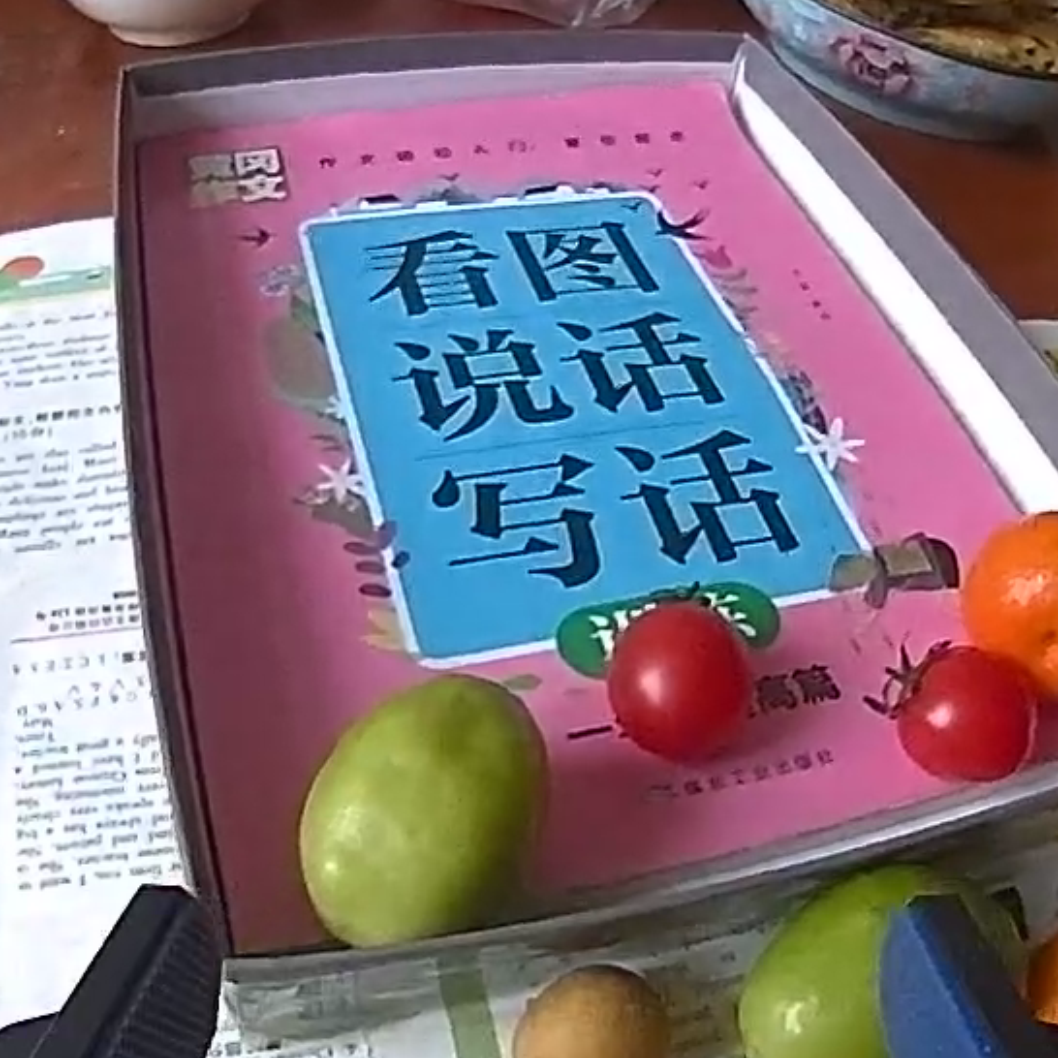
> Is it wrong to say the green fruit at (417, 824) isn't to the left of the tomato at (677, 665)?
Yes.
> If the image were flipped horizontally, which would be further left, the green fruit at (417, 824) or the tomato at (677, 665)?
The tomato.
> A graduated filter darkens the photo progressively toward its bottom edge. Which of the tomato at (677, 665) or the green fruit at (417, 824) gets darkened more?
The green fruit.
